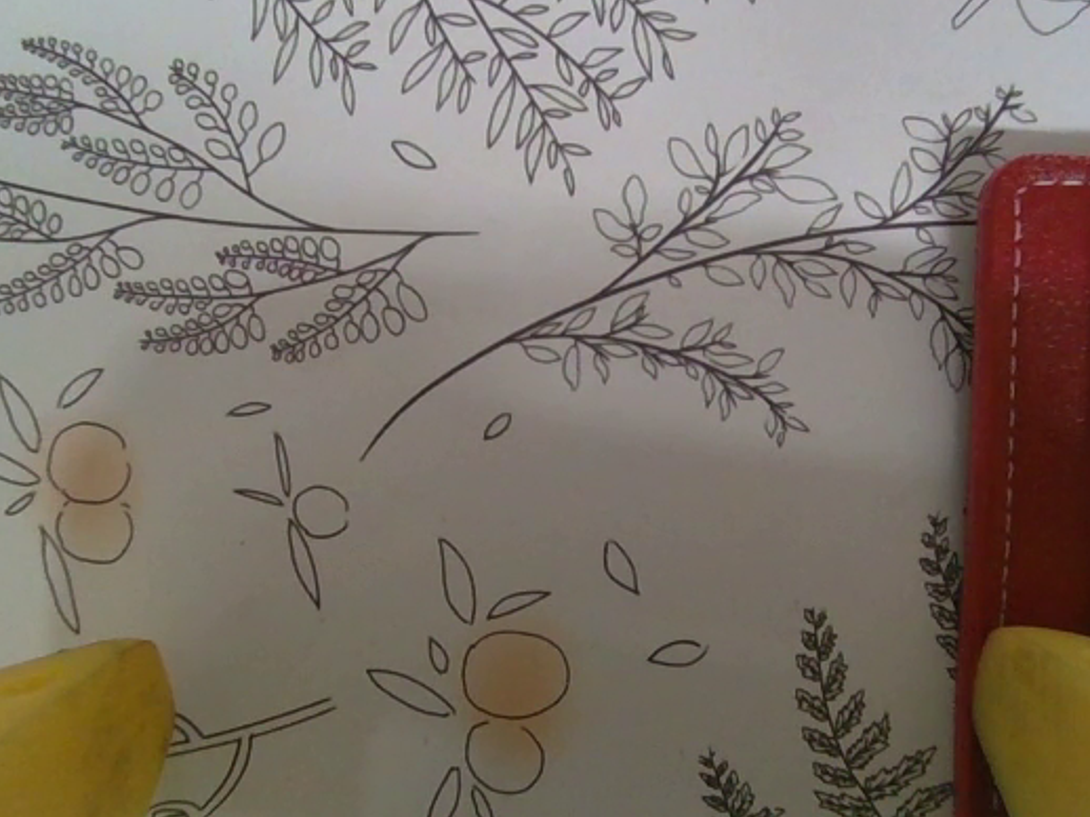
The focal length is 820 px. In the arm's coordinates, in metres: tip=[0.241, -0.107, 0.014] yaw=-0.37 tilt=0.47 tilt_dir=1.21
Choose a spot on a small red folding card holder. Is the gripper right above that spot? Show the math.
Small red folding card holder: at (1048, 224)
Going straight down, the gripper lands at: (574, 660)
Gap right in the picture: about 0.055 m
Gap up in the picture: about 0.050 m
Picture right, in the arm's axes = (cos(yaw), sin(yaw)) = (cos(-0.37), sin(-0.37)) = (0.932, -0.362)
Picture up, in the arm's axes = (-sin(yaw), cos(yaw)) = (0.362, 0.932)
Move = gap right * picture right + gap up * picture up = 0.055 * (0.932, -0.362) + 0.050 * (0.362, 0.932) = (0.069, 0.027) m
New position = tip + move = (0.241, -0.107) + (0.069, 0.027) = (0.310, -0.080) m
Length of the move = sqrt(0.069^2 + 0.027^2) = 0.074 m
Lined up (within 0.02 m)? 0.074 >= 0.02, so no
